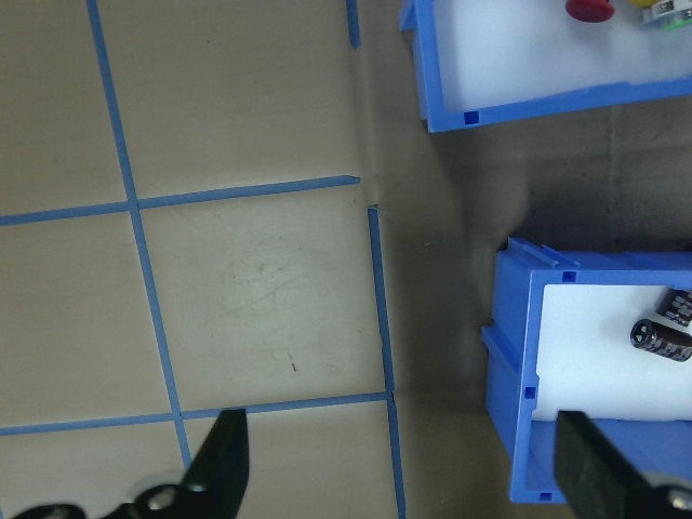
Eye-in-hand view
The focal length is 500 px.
Prompt: how far is pixel (203, 263) from pixel (477, 358) in real life
No need to be exact. Spell it out.
Response: twelve inches

Prompt: how far is pixel (535, 63) from pixel (642, 162) in real life
No need to be exact. Spell it out.
Response: six inches

Prompt: how far is pixel (136, 133) from pixel (620, 385) in real life
No need to be exact. Spell it out.
Response: twenty-two inches

